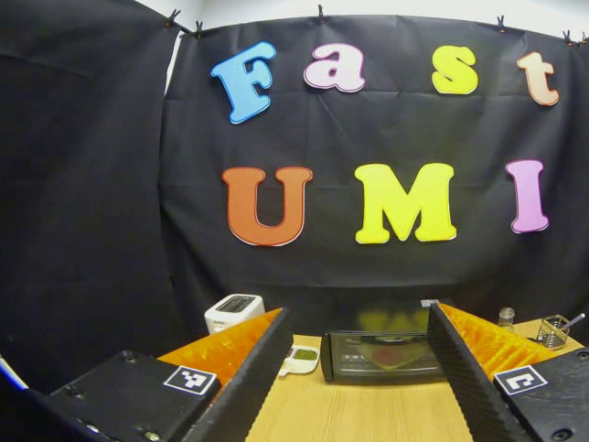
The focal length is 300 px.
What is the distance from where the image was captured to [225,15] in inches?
39.78

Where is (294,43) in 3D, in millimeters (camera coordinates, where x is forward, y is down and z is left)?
(897, -731, 38)

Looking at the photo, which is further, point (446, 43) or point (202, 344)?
point (446, 43)

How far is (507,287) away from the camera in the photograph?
0.77 m

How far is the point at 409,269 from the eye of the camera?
0.84 metres

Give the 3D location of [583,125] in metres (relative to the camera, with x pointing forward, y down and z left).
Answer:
(0.625, -0.375, -1.050)

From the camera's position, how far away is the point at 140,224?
845 mm

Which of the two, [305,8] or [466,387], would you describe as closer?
[466,387]

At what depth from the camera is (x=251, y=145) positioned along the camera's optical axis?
0.94 meters

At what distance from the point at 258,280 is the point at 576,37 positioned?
6.122ft

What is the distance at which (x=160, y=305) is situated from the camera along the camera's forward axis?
2.937ft

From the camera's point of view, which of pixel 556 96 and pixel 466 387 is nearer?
pixel 466 387

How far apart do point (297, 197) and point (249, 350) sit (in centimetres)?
81.2

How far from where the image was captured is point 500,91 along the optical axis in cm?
74.0

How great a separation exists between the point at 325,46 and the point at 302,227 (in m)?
0.73

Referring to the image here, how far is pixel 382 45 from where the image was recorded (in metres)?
0.83

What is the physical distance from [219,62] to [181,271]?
86.9 cm

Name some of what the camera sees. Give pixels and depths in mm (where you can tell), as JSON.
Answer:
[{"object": "wire holder", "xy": [555, 330]}, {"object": "white toaster", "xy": [232, 310], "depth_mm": 726}, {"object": "black electric oven", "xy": [381, 356], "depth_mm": 532}]
